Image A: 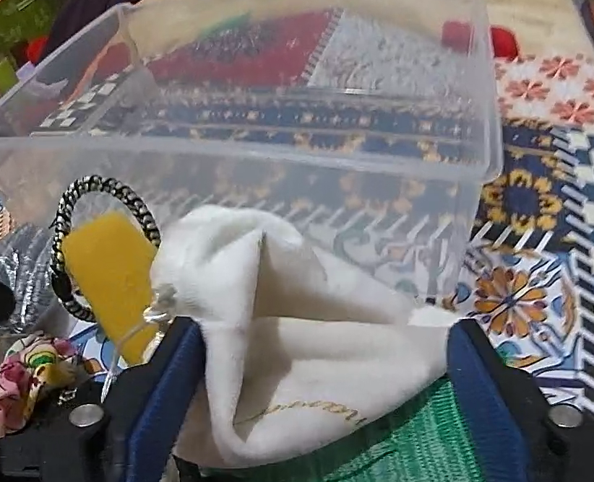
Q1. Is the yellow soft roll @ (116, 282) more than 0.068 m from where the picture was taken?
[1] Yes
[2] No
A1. 1

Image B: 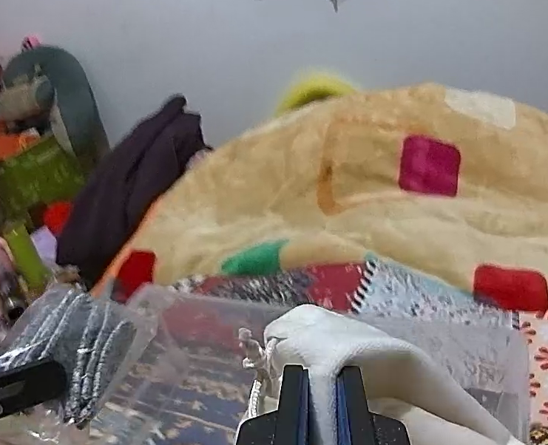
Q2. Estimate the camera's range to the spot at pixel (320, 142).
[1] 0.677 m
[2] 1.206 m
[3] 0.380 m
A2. 1

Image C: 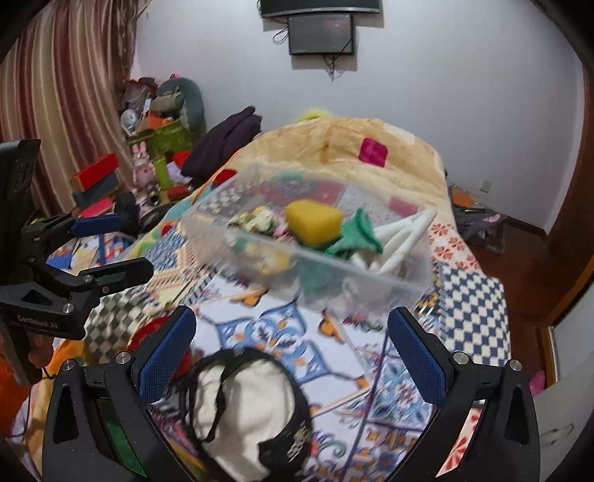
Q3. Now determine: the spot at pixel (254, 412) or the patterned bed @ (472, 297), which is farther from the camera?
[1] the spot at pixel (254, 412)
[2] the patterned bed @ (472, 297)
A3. 2

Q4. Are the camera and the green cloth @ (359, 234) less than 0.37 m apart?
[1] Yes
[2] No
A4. 1

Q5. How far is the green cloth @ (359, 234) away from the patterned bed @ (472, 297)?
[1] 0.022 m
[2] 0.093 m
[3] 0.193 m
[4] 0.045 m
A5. 3

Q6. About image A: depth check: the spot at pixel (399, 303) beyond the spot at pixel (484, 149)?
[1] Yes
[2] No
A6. 1

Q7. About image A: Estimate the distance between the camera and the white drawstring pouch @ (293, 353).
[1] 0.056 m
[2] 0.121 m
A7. 2

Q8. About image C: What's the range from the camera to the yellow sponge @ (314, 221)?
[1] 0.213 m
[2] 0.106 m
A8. 1

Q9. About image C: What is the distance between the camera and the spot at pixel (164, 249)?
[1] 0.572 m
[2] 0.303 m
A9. 2

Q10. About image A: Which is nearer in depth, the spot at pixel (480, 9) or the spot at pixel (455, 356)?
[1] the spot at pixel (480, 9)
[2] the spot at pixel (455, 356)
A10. 2

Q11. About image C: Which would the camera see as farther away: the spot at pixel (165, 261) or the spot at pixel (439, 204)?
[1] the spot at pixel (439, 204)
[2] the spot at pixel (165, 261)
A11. 1

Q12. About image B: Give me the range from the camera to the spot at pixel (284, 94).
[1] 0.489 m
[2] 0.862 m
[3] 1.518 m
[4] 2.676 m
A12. 3

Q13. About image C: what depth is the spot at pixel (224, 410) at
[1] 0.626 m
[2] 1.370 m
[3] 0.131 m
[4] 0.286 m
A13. 3

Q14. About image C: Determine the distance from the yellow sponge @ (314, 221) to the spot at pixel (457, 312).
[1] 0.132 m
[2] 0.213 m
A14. 2

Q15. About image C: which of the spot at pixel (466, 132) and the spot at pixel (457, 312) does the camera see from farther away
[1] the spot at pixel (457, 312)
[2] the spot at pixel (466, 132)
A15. 2

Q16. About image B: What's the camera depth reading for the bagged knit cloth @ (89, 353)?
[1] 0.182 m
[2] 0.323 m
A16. 1

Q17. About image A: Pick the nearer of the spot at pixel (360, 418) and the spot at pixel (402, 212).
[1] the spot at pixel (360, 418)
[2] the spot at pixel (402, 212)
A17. 1

